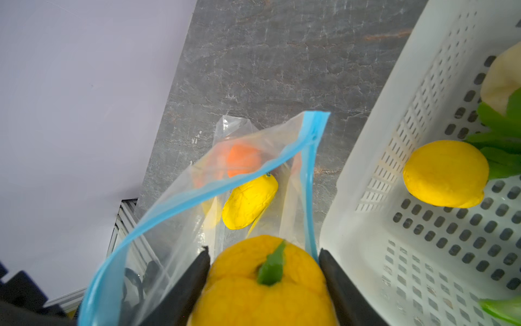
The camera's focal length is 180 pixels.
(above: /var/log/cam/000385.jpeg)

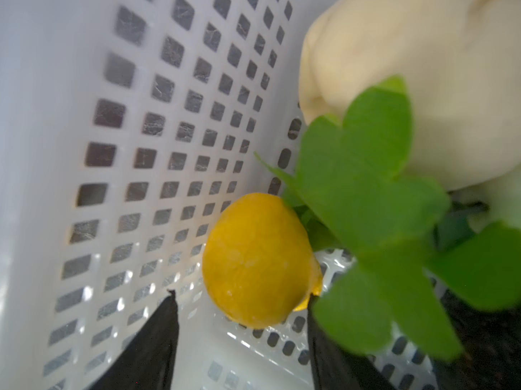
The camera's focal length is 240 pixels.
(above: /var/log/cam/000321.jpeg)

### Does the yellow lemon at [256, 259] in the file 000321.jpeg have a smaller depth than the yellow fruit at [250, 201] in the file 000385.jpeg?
yes

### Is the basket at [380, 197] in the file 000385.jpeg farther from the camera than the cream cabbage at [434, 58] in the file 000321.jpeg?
yes

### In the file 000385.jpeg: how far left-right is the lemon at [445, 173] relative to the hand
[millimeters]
142mm to the right

